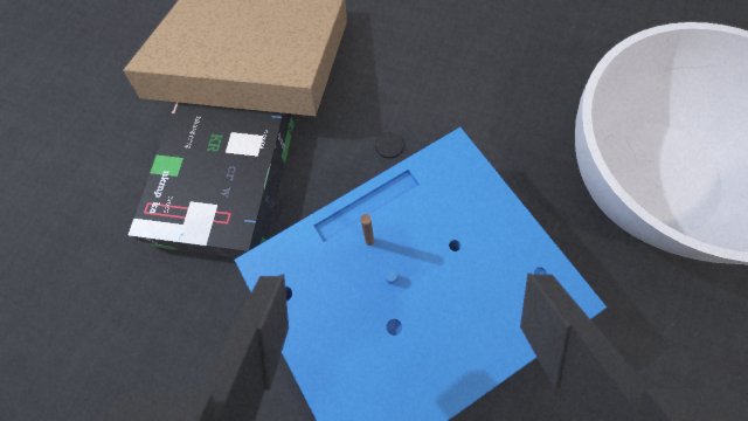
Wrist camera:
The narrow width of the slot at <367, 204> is 10 millimetres.
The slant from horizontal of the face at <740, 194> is 55°.
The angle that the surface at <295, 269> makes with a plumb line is 90°.
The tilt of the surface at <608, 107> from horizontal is 59°.
